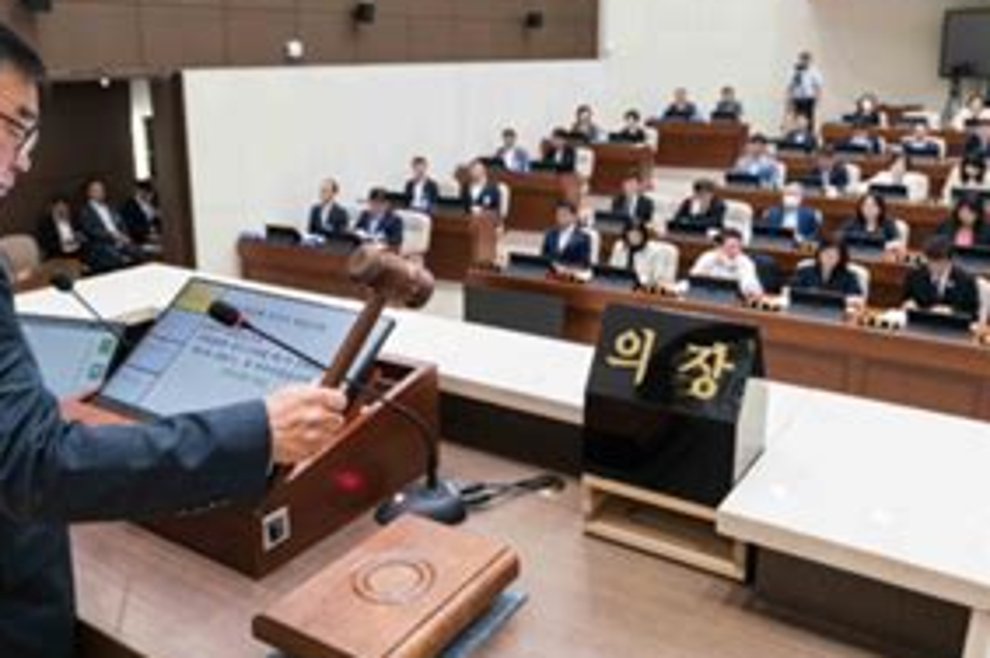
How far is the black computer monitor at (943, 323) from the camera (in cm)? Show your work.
Edge pixels: (905, 316), (972, 327)
Physical size: about 37.6 cm
Apparent size = sqrt((972 - 905)^2 + (327 - 316)^2) = 68 px
Focal length: about 870 px
Depth = focal length * physical size / apparent size = 870 * 37.6 / 68 = 481.1 cm
